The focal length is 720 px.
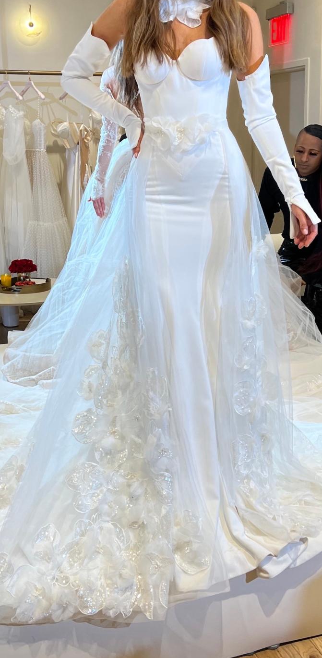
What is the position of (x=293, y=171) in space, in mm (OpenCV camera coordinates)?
(349, -413, 1854)

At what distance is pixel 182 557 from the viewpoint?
5.85ft

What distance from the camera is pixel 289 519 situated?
1.88 metres

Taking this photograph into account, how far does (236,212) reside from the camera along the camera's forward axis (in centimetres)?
182

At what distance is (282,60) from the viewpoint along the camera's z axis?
5986mm

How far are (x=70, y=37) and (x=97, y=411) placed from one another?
4691 mm

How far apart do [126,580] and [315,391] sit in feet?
4.68

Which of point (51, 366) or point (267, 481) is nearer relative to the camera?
point (267, 481)

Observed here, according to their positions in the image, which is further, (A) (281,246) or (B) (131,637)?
(A) (281,246)

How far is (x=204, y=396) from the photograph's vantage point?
1811mm

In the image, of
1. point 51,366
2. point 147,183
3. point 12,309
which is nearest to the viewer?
point 147,183

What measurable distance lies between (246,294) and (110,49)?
2.41 ft

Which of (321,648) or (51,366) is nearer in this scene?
(321,648)

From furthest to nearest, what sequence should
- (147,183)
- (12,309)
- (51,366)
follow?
(12,309)
(51,366)
(147,183)

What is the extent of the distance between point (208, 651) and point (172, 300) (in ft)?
3.01

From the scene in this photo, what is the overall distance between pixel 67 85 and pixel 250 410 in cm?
99

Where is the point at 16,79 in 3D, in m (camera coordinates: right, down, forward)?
(-1.13, -1.95, 5.53)

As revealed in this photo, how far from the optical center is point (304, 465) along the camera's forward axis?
2.14m

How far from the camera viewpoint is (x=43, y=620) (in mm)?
1709

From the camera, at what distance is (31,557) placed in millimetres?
1758

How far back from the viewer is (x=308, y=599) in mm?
1977

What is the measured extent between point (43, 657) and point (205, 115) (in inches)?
53.8

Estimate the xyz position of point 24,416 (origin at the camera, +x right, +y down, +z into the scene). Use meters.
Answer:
(-0.51, 0.33, 2.75)
